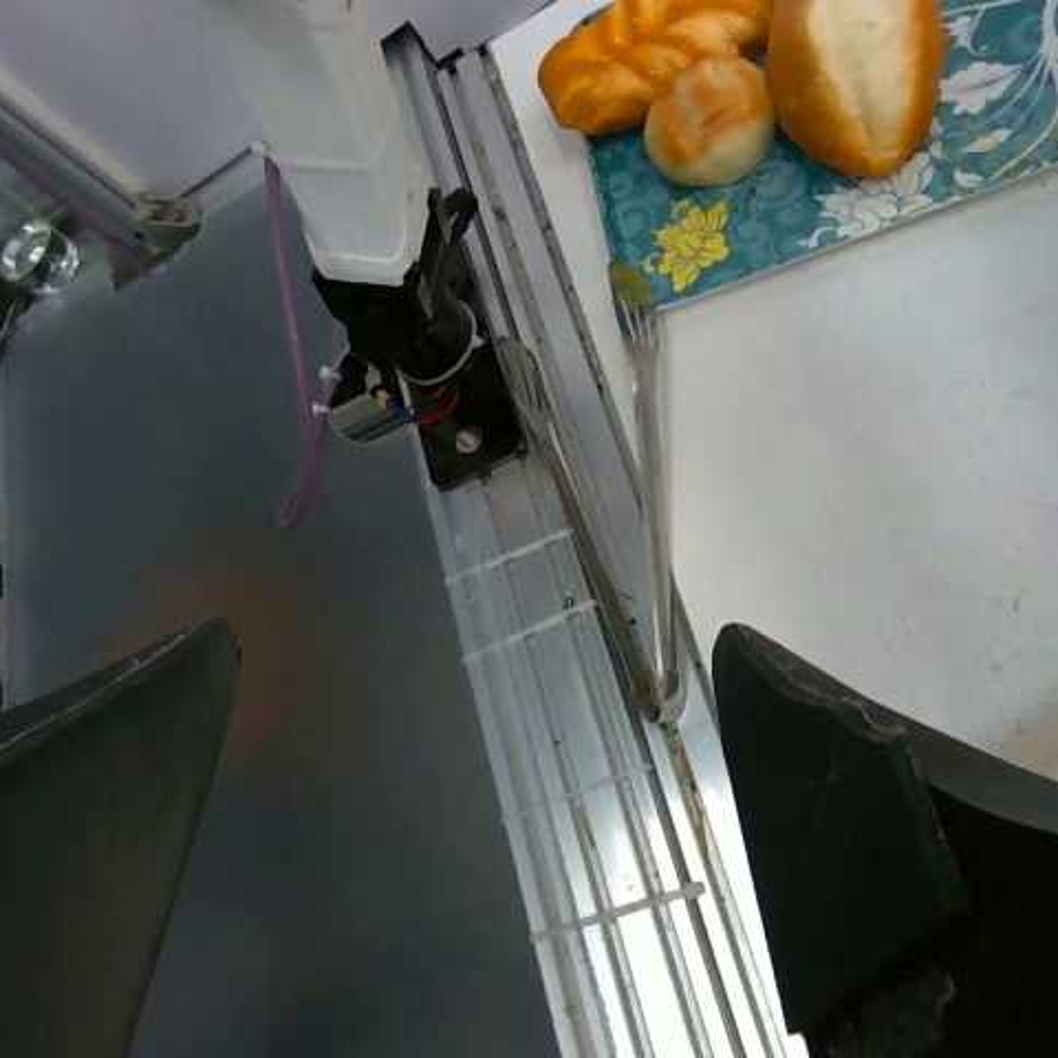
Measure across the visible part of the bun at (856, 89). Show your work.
True size ≈ 9.1 cm
Endpoints: (770, 89), (937, 89)
Size in the image = 937 - 770 = 167 px
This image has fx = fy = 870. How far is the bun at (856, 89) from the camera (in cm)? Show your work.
Depth = focal length · true size / size in the image = 870 · 9.1 / 167 = 47.4 cm
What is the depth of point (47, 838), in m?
0.089
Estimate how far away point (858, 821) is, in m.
0.090
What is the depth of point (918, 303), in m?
0.484
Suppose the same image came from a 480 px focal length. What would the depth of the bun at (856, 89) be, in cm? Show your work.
Depth = focal length · true size / size in the image = 480 · 9.1 / 167 = 26.2 cm
